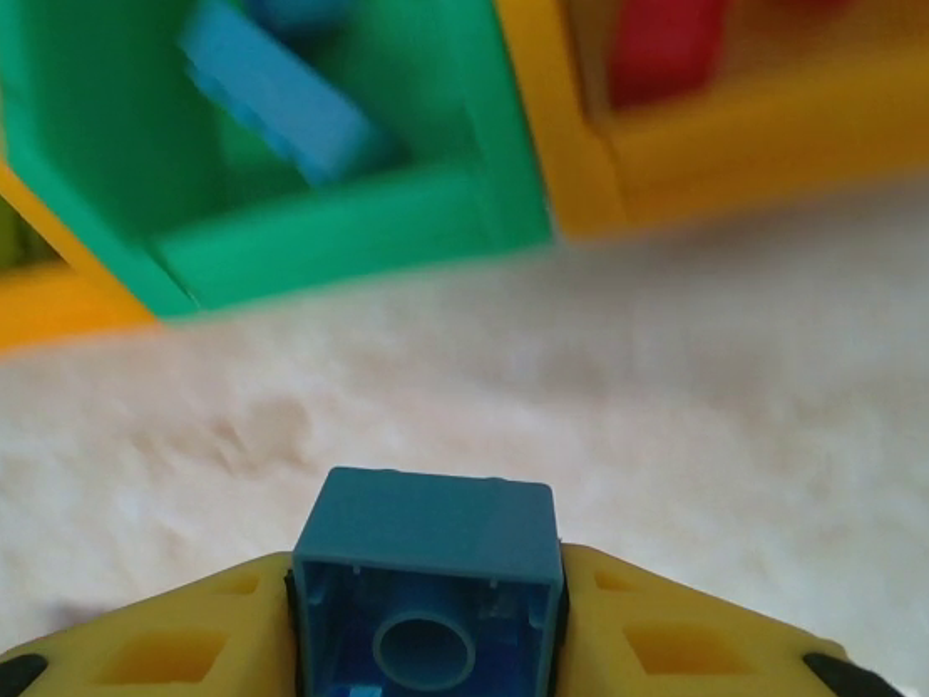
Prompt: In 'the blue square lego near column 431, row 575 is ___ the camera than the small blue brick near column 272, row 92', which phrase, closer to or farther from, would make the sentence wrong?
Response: Farther from.

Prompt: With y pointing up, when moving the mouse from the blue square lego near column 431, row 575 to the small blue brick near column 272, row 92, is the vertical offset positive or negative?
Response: Positive.

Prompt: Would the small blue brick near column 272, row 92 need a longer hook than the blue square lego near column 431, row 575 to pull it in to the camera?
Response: Yes.

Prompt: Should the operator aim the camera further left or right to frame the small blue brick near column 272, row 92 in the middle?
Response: Left.

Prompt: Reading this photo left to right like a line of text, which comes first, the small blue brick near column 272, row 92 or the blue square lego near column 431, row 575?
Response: The small blue brick.

